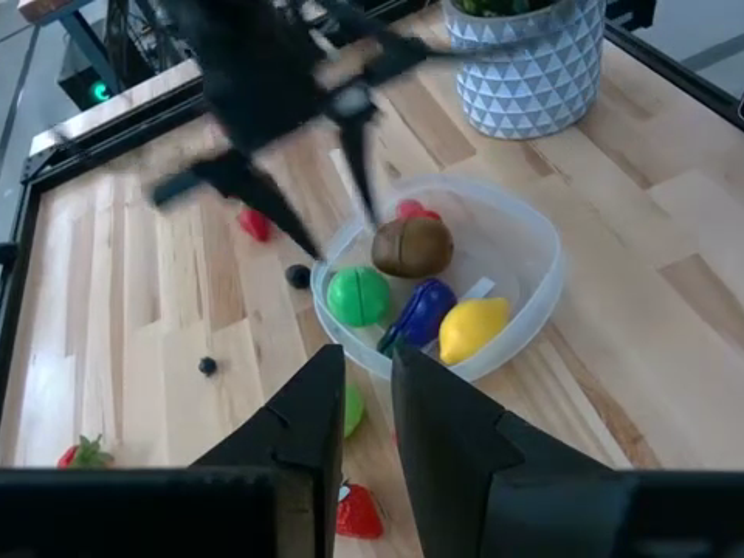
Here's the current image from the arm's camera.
Q1. Viewing this photo on a small screen that starts at the top and scrolls down, which of the green ball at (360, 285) or the strawberry at (360, 524) comes into view last?
1: the green ball
2: the strawberry
A1. 2

Q2. If you crop this photo a little at a time from the top edge, which of the green ball or the strawberry at (360, 524) gets cut off first?
1: the strawberry
2: the green ball
A2. 2

